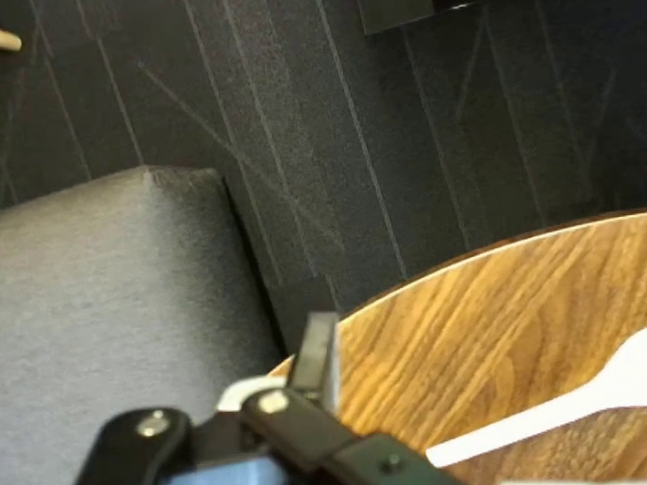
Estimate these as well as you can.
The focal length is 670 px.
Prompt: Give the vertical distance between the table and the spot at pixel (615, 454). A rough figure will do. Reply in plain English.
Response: Its height is 0 cm.

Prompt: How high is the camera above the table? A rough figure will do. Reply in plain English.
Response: It's 33 cm up.

